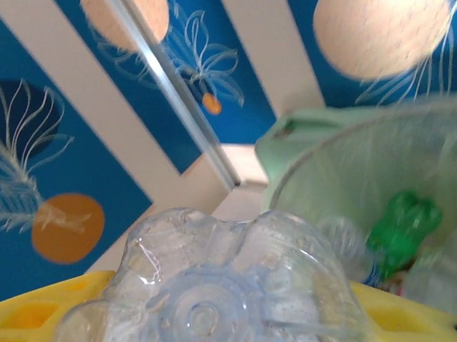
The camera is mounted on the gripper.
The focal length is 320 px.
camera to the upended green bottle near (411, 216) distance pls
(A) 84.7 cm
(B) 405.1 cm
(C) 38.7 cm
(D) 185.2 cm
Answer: C
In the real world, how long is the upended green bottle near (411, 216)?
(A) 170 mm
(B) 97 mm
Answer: B
